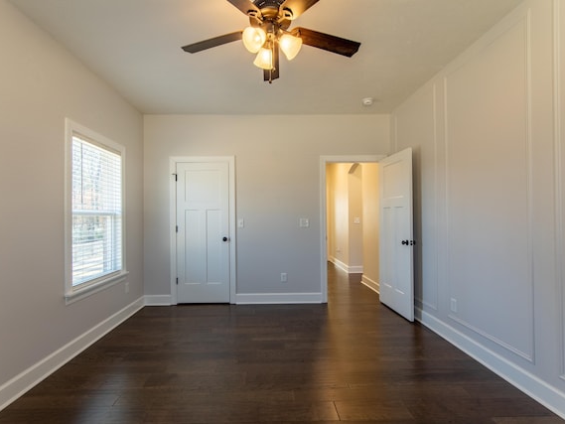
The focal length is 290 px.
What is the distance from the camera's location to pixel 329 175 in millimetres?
7916

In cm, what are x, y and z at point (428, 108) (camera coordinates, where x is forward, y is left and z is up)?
(314, -155, 110)

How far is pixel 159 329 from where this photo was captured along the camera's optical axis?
3.06 meters

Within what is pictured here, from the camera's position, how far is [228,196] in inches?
155

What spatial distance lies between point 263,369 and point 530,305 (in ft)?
6.28

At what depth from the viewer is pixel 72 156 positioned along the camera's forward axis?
247cm

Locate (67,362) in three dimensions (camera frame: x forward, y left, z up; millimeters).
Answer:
(2321, 1780, -1244)

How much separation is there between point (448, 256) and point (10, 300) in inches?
139

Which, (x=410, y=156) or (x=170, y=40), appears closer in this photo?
(x=170, y=40)

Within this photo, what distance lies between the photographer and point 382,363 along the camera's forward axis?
236cm

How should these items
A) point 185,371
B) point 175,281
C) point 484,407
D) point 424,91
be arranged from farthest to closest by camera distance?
point 175,281 → point 424,91 → point 185,371 → point 484,407

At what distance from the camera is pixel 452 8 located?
204 centimetres

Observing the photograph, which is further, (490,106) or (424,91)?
(424,91)

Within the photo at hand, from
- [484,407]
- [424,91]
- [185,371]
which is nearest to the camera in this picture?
[484,407]

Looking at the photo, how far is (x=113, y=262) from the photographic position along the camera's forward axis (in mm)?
3196

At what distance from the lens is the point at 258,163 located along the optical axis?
3990 mm

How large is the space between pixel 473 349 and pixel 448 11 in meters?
2.62

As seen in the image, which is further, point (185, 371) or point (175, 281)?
point (175, 281)

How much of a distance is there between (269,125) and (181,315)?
272 centimetres

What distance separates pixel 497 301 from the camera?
7.42 feet

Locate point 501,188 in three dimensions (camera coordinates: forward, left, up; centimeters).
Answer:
(221, -162, 18)

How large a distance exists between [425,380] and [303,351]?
37.7 inches

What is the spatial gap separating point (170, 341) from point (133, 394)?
0.83 meters
